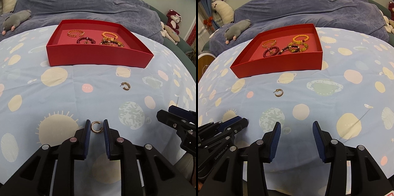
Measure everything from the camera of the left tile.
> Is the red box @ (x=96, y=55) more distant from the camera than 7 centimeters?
yes
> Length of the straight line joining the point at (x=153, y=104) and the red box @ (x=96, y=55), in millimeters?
151 millimeters
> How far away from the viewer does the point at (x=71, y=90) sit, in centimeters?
14.9 centimeters from the camera.
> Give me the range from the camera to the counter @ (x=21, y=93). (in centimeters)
That's 12.6 centimeters.
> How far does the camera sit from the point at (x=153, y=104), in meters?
The point at (x=153, y=104) sits about 0.166 meters away.
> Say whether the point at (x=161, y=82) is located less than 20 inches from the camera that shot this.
yes
